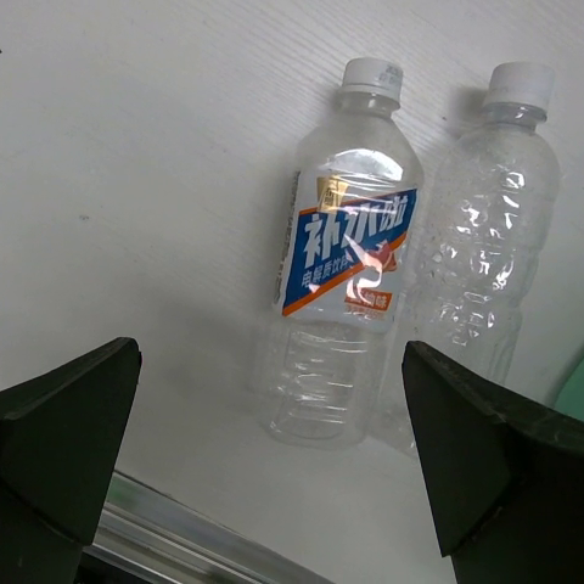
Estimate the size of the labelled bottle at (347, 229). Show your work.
True span ≈ 19.5 cm
Edge pixels: (306, 444), (380, 59)
Apparent span = √((380 - 306)² + (444 - 59)²) = 392 px
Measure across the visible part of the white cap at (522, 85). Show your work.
True span ≈ 3.0 cm
Edge pixels: (490, 82), (553, 88)
Apparent span = √((553 - 490)² + (88 - 82)²) = 63 px
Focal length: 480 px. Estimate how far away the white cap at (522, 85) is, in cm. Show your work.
Depth = focal length · true span / apparent span = 480 · 3.0 / 63 = 22.9 cm
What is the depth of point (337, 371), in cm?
24.0
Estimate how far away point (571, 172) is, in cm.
28.0
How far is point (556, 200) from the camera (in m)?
0.28
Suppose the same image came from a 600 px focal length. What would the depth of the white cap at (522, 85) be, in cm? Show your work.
Depth = focal length · true span / apparent span = 600 · 3.0 / 63 = 28.6 cm
